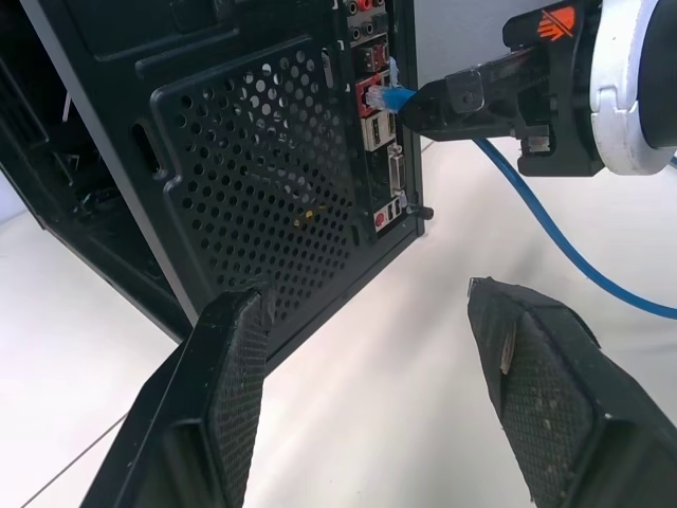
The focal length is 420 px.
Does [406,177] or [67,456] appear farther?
[406,177]

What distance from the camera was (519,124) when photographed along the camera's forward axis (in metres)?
0.16

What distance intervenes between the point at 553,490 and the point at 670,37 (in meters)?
0.13

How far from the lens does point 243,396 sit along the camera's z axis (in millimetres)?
74

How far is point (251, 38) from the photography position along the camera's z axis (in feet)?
0.60

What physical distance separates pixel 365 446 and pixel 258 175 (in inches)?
5.73

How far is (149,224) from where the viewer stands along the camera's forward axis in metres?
0.17

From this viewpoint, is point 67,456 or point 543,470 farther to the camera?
point 67,456

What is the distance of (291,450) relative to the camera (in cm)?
21.1

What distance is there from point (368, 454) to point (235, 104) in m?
0.18

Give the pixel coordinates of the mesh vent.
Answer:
(274,159)

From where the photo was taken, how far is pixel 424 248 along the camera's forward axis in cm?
32.9

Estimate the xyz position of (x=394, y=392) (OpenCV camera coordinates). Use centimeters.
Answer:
(3.1, 7.5, 23.0)

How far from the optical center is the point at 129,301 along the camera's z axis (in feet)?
1.06

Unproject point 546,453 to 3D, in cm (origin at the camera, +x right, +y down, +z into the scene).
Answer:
(3.4, 3.2, 6.7)

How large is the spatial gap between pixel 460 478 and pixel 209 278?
0.15m

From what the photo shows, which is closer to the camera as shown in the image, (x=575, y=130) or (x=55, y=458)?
(x=575, y=130)

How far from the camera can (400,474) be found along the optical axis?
7.59 inches
